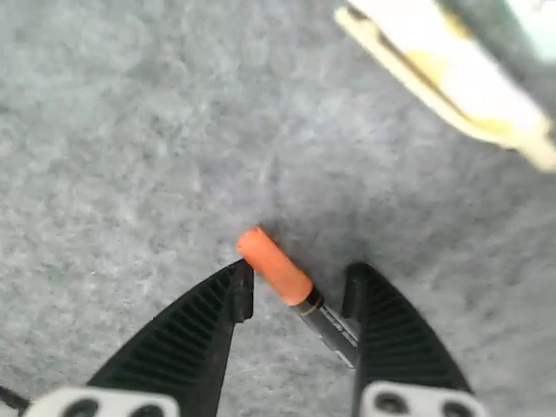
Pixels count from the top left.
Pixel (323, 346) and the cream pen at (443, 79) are 0.10 meters apart.
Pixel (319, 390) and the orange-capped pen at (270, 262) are 0.07 meters apart.
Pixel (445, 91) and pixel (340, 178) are 0.03 meters apart.
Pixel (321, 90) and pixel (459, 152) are 0.04 meters apart.
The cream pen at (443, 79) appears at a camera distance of 0.08 meters.
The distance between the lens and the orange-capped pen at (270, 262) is 0.11 meters.
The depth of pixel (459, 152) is 0.10 meters.
